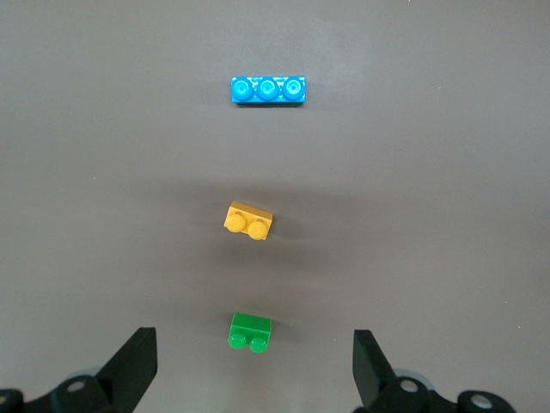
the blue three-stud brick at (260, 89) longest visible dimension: 9cm
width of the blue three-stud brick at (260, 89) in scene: 3cm
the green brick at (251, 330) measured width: 6cm
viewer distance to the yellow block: 46cm
